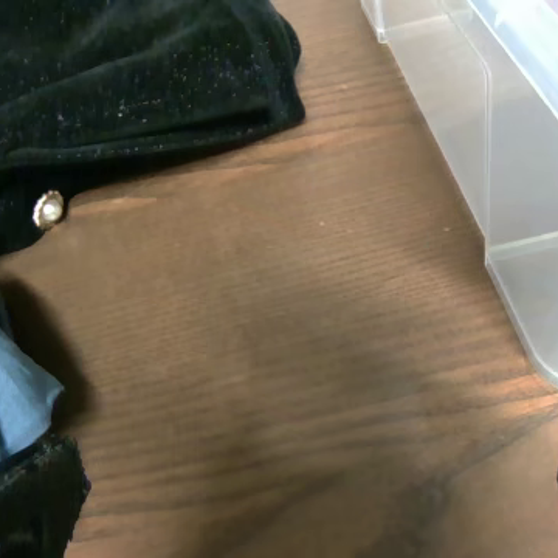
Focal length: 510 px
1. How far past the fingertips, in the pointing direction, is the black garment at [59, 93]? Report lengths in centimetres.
21.4 centimetres.
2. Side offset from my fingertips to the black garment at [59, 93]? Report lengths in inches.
Left by 5.3 inches.
